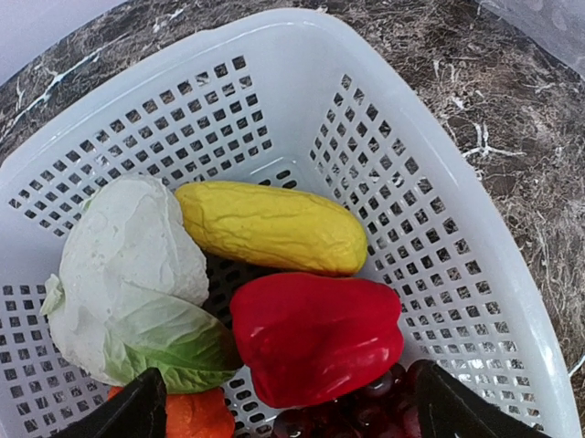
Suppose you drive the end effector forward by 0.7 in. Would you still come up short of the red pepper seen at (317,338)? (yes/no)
yes

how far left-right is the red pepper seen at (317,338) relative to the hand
right by 0.5 in

